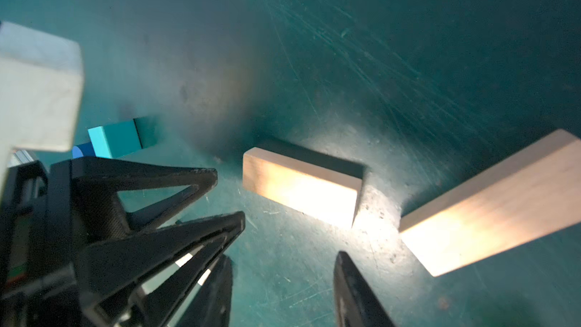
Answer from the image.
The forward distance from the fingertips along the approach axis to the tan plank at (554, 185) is 0.009 m.
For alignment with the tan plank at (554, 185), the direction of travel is right.
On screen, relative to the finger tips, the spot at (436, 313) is lower.
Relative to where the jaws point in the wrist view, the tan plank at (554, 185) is 0.029 m up.
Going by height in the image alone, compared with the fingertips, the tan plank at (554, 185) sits higher.
